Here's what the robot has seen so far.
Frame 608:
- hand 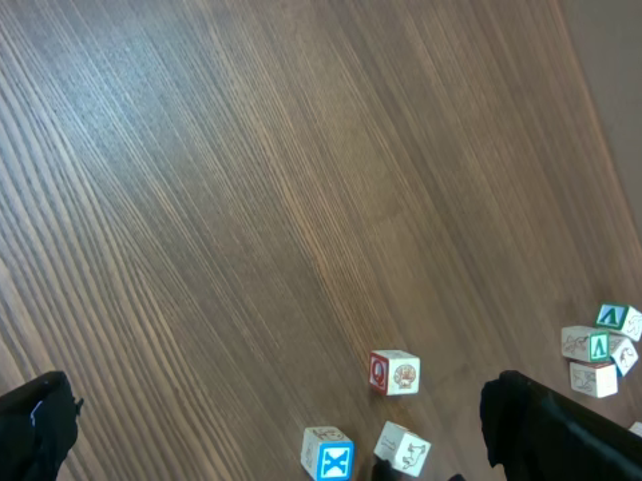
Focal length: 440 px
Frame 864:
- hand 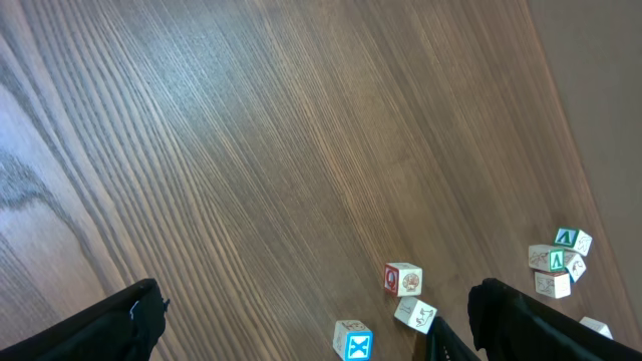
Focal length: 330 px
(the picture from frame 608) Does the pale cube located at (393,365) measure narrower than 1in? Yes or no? No.
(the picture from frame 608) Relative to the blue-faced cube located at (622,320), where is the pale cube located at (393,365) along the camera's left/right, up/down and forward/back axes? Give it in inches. 10.6in to the left, 0.7in down and 4.0in back.
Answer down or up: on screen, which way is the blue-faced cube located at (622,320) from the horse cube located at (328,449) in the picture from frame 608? Up.
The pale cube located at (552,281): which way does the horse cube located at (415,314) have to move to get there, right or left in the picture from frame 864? Right.
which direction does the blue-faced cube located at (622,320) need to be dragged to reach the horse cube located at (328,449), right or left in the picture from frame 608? Left.
